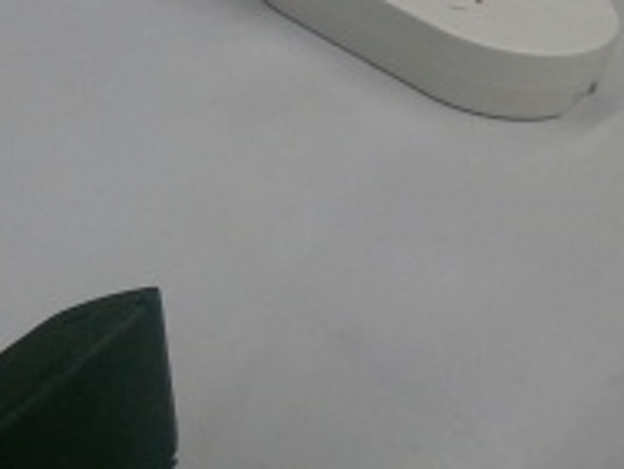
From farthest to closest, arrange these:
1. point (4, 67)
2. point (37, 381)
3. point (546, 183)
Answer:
1. point (4, 67)
2. point (546, 183)
3. point (37, 381)

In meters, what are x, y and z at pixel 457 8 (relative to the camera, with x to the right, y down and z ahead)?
(0.059, -0.091, 0.285)

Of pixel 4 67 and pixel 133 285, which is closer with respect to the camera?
pixel 133 285

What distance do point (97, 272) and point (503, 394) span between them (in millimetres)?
121

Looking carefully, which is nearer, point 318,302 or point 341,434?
point 341,434

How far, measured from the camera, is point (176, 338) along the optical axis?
0.203 metres

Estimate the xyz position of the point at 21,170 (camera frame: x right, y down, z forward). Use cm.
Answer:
(-9.0, -2.0, 25.1)

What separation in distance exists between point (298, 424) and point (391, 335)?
39 mm

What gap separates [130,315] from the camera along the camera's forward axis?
0.271ft

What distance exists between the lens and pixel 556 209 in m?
0.246

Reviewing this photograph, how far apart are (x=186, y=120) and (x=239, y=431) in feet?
0.430

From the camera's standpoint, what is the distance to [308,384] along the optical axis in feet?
0.632

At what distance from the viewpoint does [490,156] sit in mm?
266

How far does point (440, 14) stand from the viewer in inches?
11.00

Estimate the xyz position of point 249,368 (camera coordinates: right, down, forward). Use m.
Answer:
(-0.016, 0.036, 0.196)

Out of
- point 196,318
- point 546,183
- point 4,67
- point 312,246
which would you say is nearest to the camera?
point 196,318

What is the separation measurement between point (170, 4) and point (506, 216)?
18.2cm

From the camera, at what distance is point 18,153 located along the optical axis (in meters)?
0.257

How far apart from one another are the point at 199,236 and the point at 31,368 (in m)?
0.159

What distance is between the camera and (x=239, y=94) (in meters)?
0.289

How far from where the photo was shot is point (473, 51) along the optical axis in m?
0.267

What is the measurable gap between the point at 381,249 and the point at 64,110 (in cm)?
12.6
